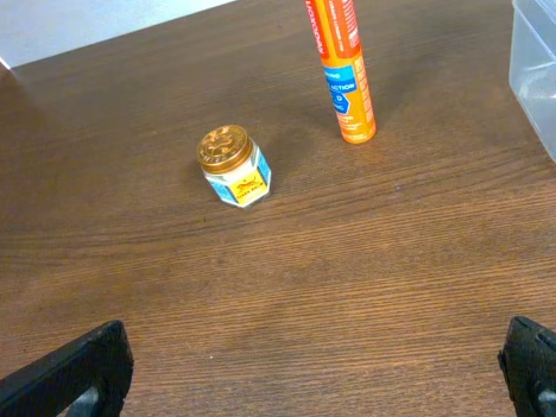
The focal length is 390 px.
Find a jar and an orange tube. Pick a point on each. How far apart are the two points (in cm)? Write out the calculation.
Jar: at (231, 157), depth ≈ 26.1 cm
Orange tube: at (336, 14), depth ≈ 22.7 cm
Offset across the image ≈ 10.7 cm
Depth offset = 26.1 - 22.7 = 3.4 cm
Straight-line distance = √(offset across the image² + depth offset²) = √(10.7² + 3.4²) = 11.2 cm
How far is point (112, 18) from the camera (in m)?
0.577
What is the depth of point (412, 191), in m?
0.264
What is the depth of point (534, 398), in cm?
8.3
